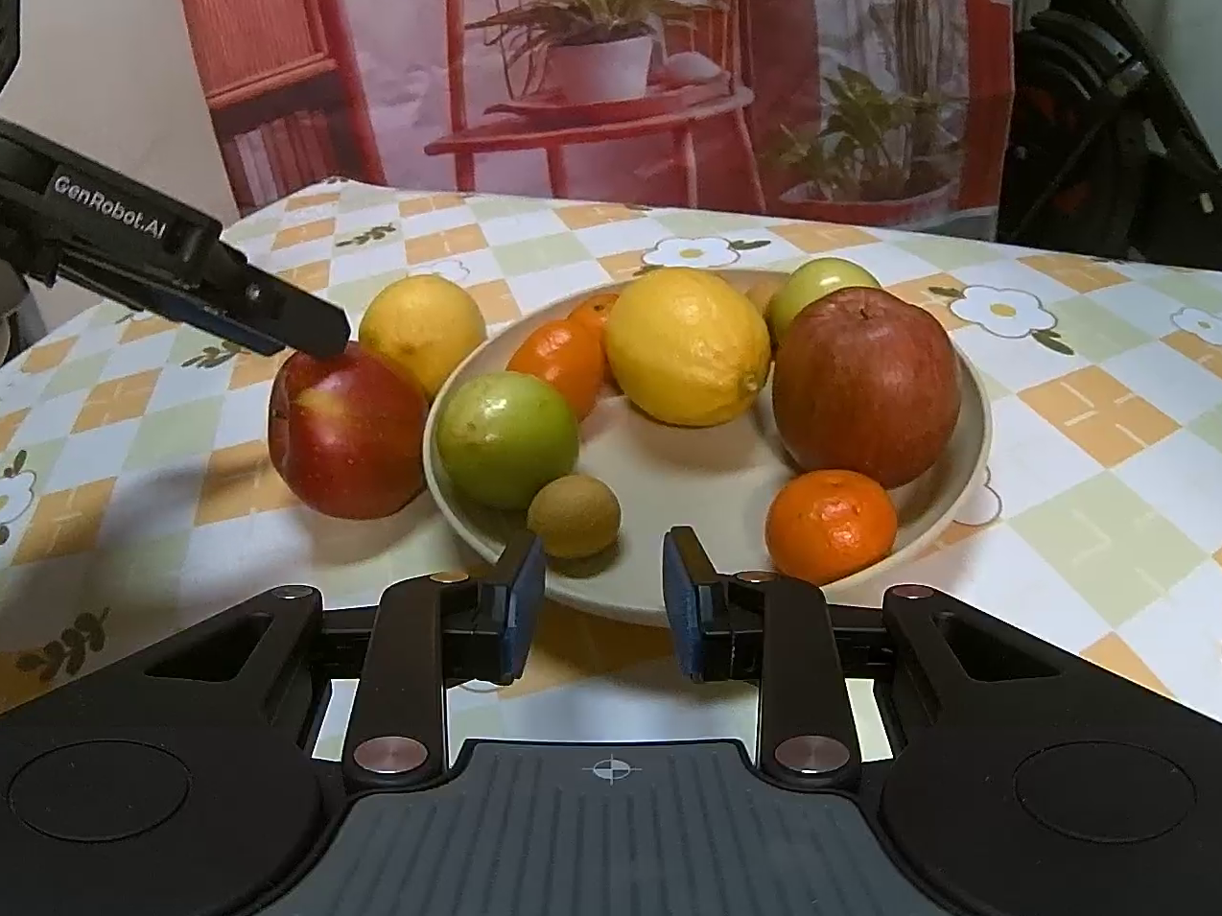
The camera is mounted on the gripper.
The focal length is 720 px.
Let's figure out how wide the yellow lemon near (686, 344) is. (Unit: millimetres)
Roughly 57 millimetres.

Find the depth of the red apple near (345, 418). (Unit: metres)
It's 0.225 metres away.

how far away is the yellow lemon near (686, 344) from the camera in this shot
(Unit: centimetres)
Its depth is about 23.2 centimetres.

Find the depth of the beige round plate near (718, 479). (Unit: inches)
Somewhere near 9.4 inches.

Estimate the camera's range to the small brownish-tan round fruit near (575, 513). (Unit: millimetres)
205 millimetres from the camera.

